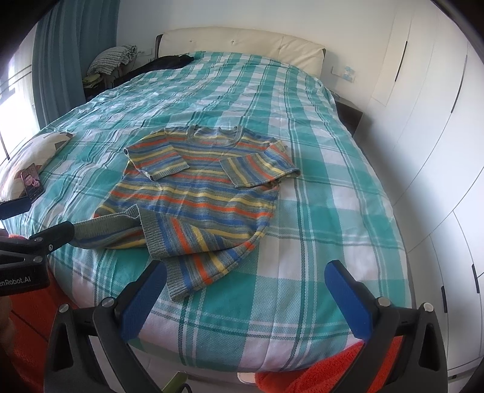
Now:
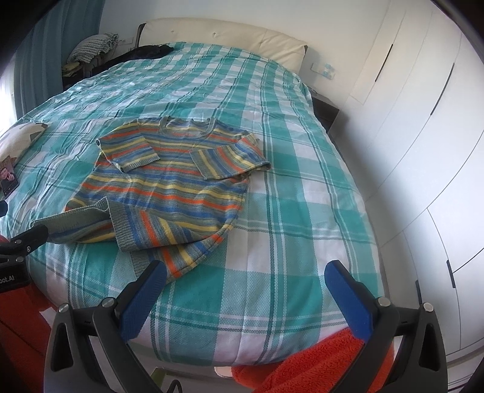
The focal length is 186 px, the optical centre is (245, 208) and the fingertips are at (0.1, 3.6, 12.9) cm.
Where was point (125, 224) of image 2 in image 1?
[156, 231]
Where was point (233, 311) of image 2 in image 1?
[263, 317]
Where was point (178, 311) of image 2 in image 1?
[208, 317]
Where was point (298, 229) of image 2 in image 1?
[328, 236]
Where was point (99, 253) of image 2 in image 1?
[129, 259]
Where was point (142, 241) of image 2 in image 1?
[173, 248]
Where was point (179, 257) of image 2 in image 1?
[211, 264]
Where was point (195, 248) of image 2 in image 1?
[227, 255]
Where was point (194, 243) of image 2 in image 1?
[226, 250]
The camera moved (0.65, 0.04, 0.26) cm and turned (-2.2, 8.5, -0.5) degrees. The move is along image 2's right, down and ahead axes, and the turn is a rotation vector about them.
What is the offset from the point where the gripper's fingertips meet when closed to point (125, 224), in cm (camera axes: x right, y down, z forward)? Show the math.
Match in image 1: (156, 231)
Lens distortion: too large to triangulate
Depth ~ 24.7 cm
Right of the camera ~ -18.8 cm
Down from the camera ~ 2.6 cm
From the fingertips = (right, down, depth) - fingertips = (-18.8, 2.6, 24.7) - (0.1, 3.6, 12.9) = (-18.9, -1.0, 11.8) cm
Between the fingers? no
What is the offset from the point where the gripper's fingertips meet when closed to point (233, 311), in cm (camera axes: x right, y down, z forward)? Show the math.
Match in image 1: (263, 317)
Lens distortion: too large to triangulate
Depth ~ 24.6 cm
Right of the camera ~ -1.7 cm
Down from the camera ~ 15.3 cm
From the fingertips = (right, down, depth) - fingertips = (-1.7, 15.3, 24.6) - (0.1, 3.6, 12.9) = (-1.8, 11.7, 11.7) cm
Between the fingers? no
